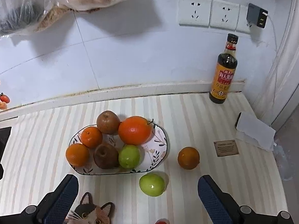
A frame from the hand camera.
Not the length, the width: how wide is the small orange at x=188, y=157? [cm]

5.4 cm.

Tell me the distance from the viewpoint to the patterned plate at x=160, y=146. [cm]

41.0 cm.

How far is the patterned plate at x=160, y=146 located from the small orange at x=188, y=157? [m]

0.085 m.

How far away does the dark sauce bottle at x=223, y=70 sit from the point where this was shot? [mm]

386 mm.

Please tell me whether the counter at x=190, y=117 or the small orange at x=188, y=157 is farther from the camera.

The counter.

